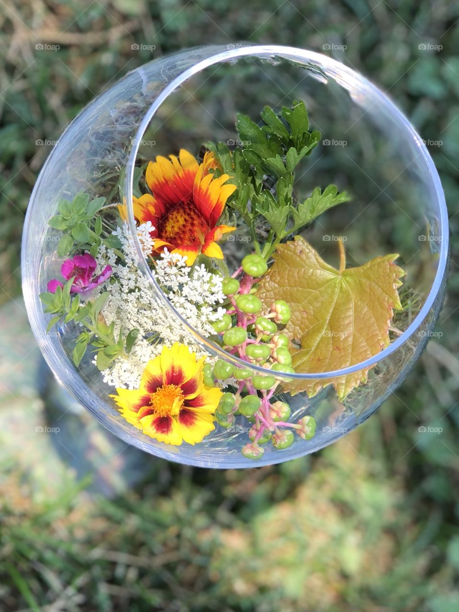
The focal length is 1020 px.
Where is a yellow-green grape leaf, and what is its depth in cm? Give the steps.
Position in the image: (331, 311)
Edges: (299, 236), (356, 386)
Size in the image = √((356 - 299)² + (386 - 236)²) = 160 px
Actual size ≈ 5.9 cm
Depth = focal length · actual size / size in the image = 1020 · 5.9 / 160 = 37.6 cm
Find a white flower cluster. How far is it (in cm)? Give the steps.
Position in the image: (151, 305)
Edges: (137, 388), (150, 222)
Size in the image = √((150 - 137)² + (388 - 222)²) = 167 px
Actual size ≈ 5.5 cm
Depth = focal length · actual size / size in the image = 1020 · 5.5 / 167 = 33.6 cm
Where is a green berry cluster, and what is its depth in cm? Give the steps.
Position in the image: (253, 349)
Edges: (242, 259), (261, 456)
Size in the image = √((261 - 242)² + (456 - 259)²) = 198 px
Actual size ≈ 6.8 cm
Depth = focal length · actual size / size in the image = 1020 · 6.8 / 198 = 35.0 cm
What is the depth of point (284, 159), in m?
0.37
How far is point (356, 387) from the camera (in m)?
0.36
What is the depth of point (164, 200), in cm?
36.5
